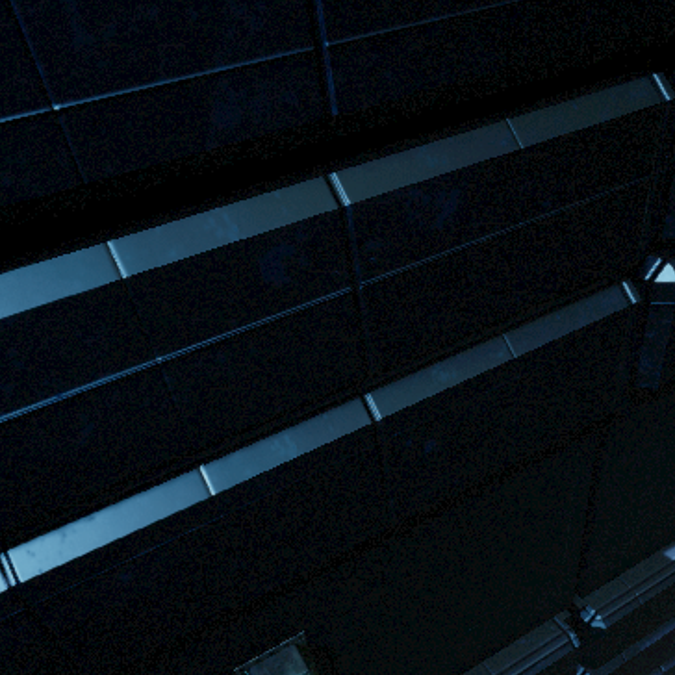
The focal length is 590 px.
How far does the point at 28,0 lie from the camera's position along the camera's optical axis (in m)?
1.51

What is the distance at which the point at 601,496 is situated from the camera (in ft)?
13.5

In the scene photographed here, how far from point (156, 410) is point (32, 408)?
0.38 m

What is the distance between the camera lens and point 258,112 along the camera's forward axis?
6.03 ft

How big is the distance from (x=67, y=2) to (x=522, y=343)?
2118 mm

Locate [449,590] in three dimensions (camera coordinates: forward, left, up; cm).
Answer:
(372, -75, -169)

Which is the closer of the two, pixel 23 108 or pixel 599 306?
pixel 23 108

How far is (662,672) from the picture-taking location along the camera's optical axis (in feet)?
19.6

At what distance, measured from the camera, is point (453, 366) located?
268cm

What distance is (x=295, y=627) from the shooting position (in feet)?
10.3

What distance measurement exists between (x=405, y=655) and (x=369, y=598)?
2.68 feet

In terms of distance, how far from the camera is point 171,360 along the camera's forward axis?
199 cm

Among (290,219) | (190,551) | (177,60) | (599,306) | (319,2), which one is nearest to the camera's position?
(177,60)

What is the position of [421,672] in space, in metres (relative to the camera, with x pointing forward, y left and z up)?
(4.00, -0.61, -2.44)

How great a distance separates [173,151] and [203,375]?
712 millimetres

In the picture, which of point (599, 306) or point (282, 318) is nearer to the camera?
point (282, 318)

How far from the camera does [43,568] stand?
2.07 meters

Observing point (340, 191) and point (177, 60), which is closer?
point (177, 60)

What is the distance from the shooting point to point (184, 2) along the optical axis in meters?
1.66

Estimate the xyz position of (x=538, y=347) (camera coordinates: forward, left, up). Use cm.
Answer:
(282, -96, -6)

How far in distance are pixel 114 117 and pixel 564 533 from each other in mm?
3845

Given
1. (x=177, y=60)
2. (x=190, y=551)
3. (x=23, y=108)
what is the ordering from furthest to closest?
1. (x=190, y=551)
2. (x=177, y=60)
3. (x=23, y=108)

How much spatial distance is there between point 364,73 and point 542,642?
4532 mm
